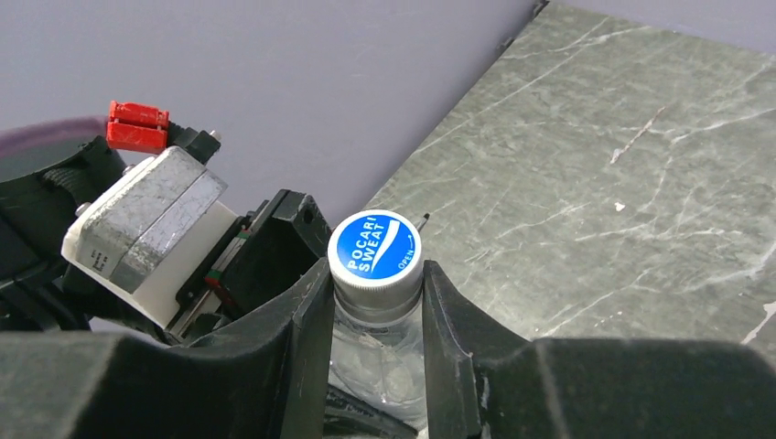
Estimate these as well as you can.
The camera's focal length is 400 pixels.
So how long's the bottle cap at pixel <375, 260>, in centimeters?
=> It comes to about 3.7 cm.
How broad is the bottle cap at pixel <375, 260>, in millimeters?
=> Best guess: 27 mm.
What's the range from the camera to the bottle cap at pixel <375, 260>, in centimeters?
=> Maybe 11.8 cm.
